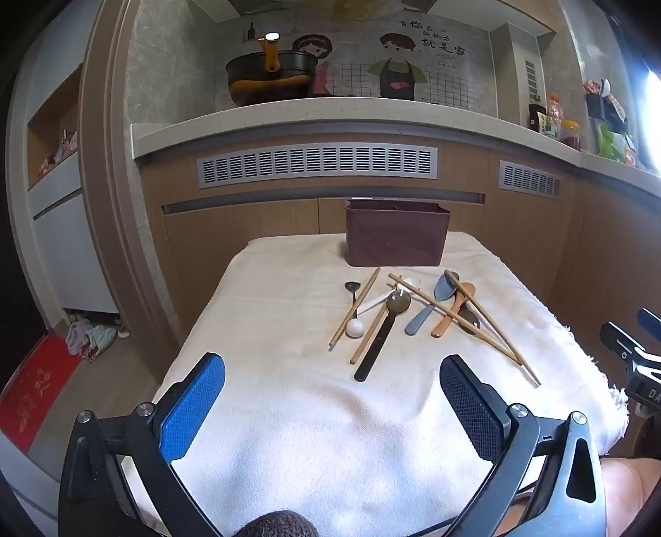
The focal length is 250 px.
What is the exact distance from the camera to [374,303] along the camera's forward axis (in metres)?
0.34

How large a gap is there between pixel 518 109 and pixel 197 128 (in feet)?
4.04

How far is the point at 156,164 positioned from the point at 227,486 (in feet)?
2.35

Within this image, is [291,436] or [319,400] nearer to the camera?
[291,436]

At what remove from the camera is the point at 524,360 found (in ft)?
0.72

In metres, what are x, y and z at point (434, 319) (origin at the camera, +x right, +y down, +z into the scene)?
(0.134, 0.053, 0.309)

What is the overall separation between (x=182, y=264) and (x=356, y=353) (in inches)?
24.37

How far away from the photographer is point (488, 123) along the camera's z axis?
1.447 ft

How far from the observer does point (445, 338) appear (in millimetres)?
278

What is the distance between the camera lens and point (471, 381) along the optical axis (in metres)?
0.08

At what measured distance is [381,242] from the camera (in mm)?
422

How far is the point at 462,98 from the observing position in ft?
2.78

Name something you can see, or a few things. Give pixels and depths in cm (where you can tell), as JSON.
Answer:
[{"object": "dark red-brown utensil box", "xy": [397, 237], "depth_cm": 41.6}, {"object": "black pot", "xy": [269, 81], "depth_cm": 55.2}, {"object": "red mat", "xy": [32, 396]}, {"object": "wooden spoon", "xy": [442, 326], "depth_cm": 29.1}, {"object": "white ball-ended spoon", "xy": [355, 328], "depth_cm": 28.7}, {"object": "grey-blue spoon", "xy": [429, 308], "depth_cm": 32.2}]

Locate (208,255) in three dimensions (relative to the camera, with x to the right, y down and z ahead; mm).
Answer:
(-341, -67, 642)

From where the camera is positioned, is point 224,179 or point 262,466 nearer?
point 262,466

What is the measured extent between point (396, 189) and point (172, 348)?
32.12 inches

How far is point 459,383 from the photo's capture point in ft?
0.29

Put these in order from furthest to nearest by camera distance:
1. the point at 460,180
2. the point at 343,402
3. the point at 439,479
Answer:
the point at 460,180 > the point at 343,402 > the point at 439,479
